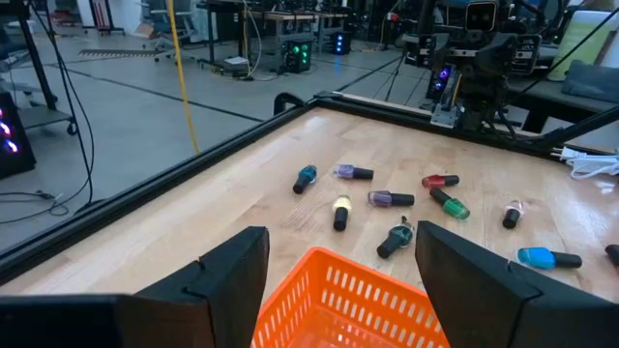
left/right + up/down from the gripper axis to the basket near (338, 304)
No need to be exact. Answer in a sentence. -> The alignment correction needed for the basket near (338, 304) in the end effector's frame is 1 cm right and 14 cm down.
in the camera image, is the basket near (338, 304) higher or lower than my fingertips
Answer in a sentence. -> In the camera image, the basket near (338, 304) appears lower than the fingertips.
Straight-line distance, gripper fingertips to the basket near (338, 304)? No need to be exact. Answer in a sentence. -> The straight-line distance between the gripper tips and the basket near (338, 304) is 19 cm.
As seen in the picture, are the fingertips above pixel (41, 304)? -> Yes.
